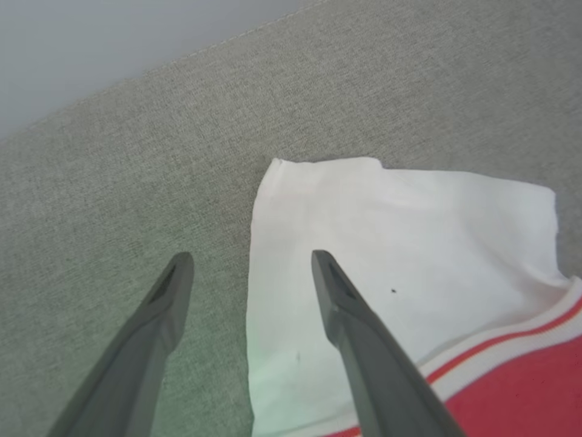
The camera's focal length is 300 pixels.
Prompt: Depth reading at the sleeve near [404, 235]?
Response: That's 14.4 cm.

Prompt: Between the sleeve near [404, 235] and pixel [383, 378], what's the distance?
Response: Roughly 9.0 cm in a straight line.

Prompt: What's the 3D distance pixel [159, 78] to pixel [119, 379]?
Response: About 15.4 cm.

